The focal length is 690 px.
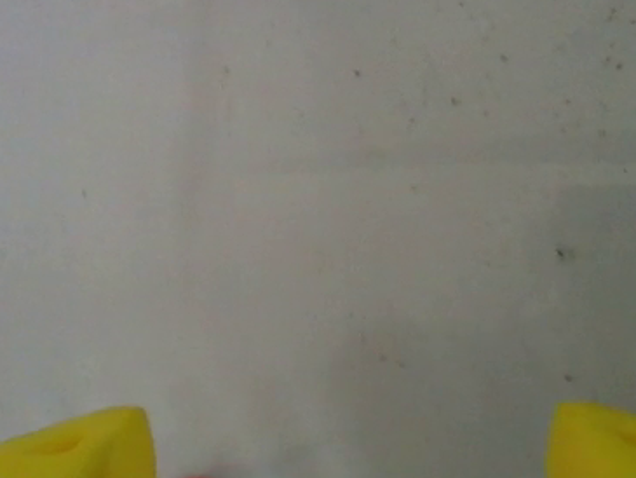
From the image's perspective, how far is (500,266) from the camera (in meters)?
0.11

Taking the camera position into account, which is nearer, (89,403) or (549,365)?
(549,365)

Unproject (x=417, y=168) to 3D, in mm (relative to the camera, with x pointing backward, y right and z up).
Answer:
(-119, 17, 12)

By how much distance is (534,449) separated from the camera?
11.2 centimetres

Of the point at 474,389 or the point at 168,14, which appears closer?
the point at 474,389

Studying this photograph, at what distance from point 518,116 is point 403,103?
20mm

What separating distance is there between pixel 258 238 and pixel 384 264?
0.03 meters

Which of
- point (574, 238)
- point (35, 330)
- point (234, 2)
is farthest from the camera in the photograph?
point (35, 330)

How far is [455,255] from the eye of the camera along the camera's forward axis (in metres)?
0.12

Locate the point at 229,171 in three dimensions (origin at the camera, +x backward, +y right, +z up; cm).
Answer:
(-13.4, -1.7, 1.3)

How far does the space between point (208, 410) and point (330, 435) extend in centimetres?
2.6

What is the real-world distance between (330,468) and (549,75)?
0.257 ft

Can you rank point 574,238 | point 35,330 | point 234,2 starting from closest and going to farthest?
point 574,238, point 234,2, point 35,330

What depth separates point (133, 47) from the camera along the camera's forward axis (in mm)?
144

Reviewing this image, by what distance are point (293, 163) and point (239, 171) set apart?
0.01 meters

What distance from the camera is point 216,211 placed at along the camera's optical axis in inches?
5.34

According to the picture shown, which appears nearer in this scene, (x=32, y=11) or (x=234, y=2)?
(x=234, y=2)

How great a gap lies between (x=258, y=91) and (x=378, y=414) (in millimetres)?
64

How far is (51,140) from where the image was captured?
6.04 inches

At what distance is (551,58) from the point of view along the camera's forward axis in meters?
0.11

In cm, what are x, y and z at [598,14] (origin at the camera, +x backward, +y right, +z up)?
(-10.6, 4.5, 3.6)

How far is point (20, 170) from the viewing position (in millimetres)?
157

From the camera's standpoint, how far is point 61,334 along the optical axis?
0.15 m
